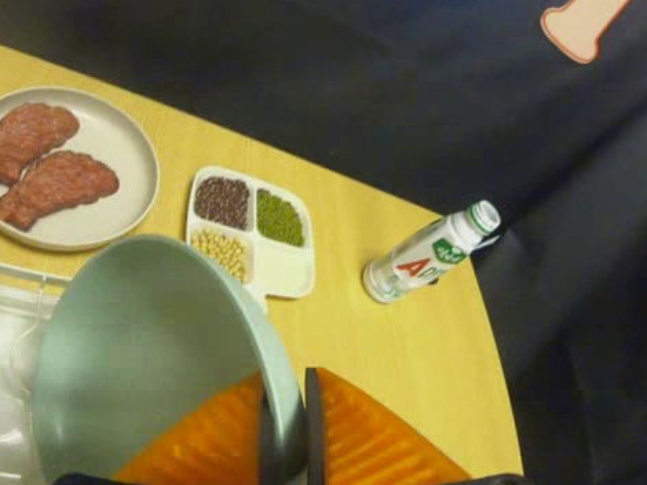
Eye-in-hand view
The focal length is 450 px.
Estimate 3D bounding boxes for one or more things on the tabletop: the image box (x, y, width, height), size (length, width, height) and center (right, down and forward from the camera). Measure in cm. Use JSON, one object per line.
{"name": "white divided tray", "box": [186, 165, 129, 137], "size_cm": [18.0, 10.5, 1.6], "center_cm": [-7.9, 0.1, 49.9]}

